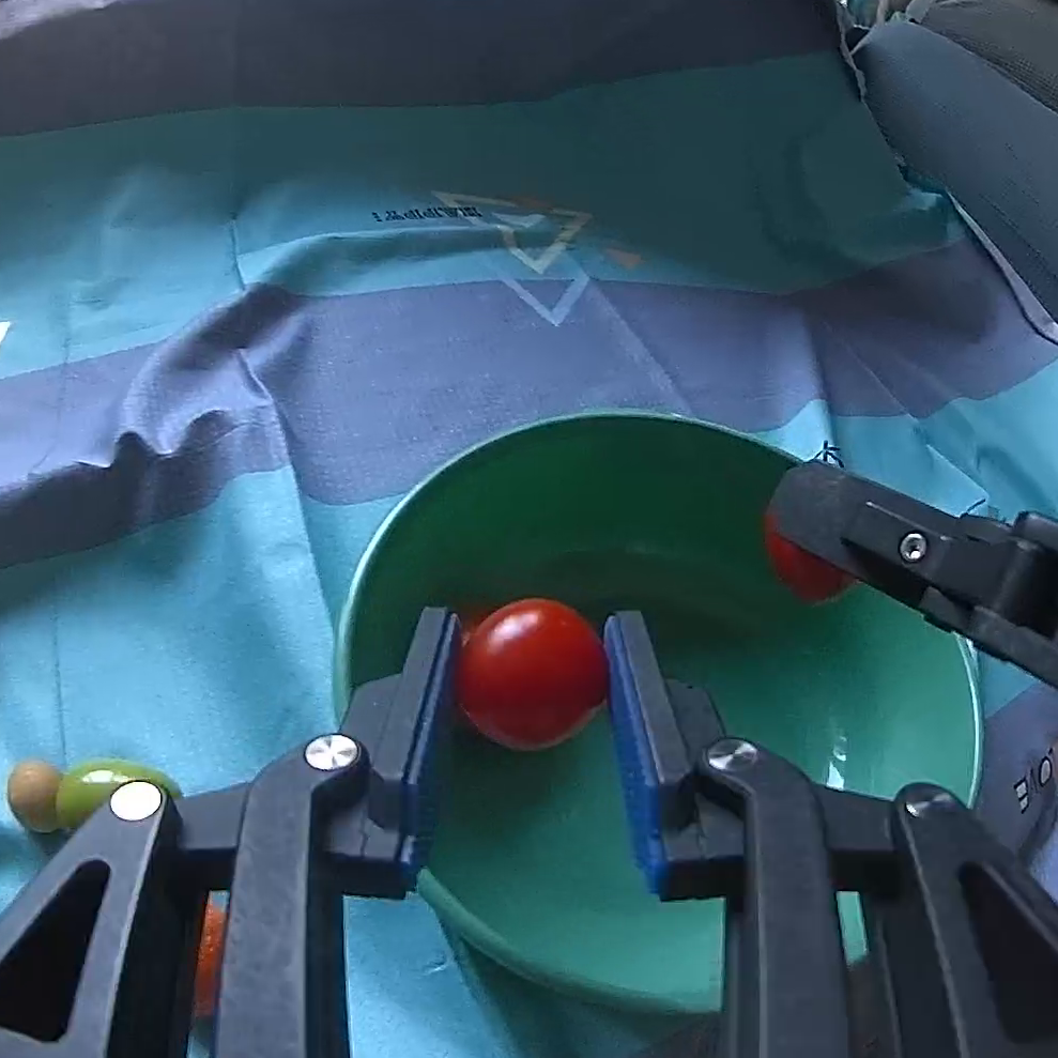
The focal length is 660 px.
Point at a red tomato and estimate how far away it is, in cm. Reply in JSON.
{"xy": [535, 671], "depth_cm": 10.7}
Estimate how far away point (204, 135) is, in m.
0.430
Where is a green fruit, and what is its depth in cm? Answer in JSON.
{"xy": [89, 782], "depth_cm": 15.4}
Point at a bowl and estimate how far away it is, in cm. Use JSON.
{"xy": [594, 511], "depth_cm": 26.4}
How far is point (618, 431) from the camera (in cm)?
24.9
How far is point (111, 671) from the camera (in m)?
0.207
